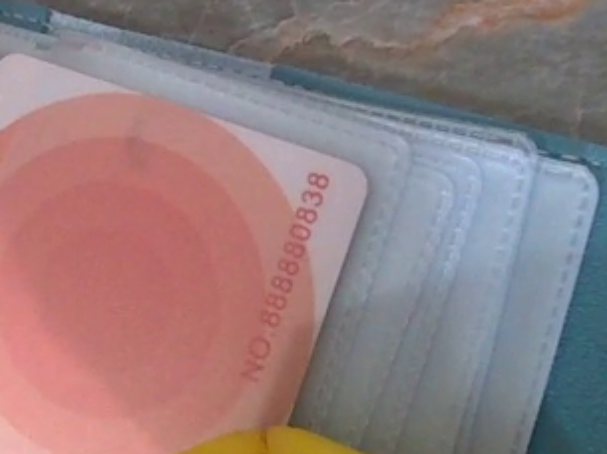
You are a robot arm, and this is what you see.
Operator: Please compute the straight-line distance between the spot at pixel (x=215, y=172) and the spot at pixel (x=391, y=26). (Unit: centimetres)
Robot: 3.2 cm
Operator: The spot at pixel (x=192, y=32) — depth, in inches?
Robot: 4.7 in
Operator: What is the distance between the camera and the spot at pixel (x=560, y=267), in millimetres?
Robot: 93 mm
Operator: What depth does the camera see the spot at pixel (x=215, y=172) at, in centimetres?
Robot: 10.1 cm
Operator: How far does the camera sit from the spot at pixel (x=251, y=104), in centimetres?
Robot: 10.2 cm
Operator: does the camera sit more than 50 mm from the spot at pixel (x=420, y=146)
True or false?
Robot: true
